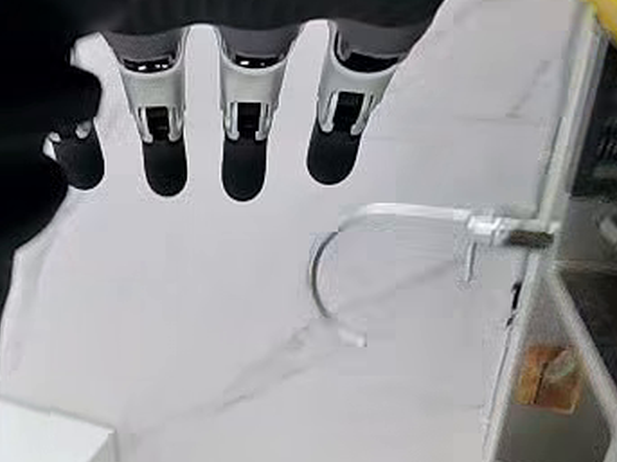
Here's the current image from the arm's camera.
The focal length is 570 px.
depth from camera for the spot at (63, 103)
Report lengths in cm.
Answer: Maybe 6 cm.
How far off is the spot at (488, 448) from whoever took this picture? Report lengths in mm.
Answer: 971 mm, roughly.
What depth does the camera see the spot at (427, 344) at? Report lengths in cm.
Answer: The camera is 99 cm from the spot at (427, 344).
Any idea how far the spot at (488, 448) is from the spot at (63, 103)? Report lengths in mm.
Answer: My estimate is 1029 mm.
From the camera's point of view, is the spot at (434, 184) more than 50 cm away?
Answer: yep
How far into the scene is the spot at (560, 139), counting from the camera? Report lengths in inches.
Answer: The spot at (560, 139) sits about 33 in away.
